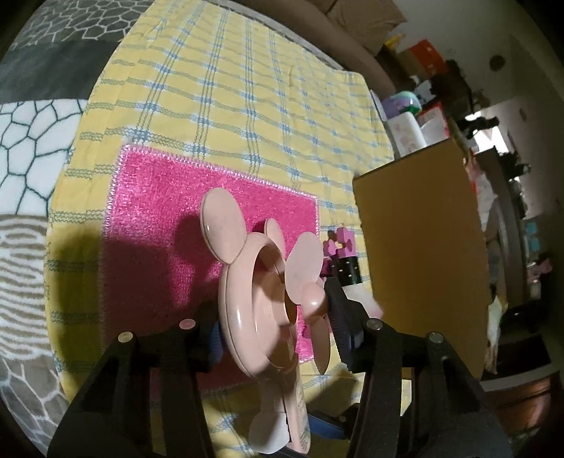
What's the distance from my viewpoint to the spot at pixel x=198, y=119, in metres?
~0.152 metres
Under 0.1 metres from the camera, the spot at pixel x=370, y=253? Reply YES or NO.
NO
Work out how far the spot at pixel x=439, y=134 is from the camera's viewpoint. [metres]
~0.407 metres
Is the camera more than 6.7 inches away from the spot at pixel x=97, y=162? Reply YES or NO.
NO
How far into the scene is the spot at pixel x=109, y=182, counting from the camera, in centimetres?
~10.1 centimetres
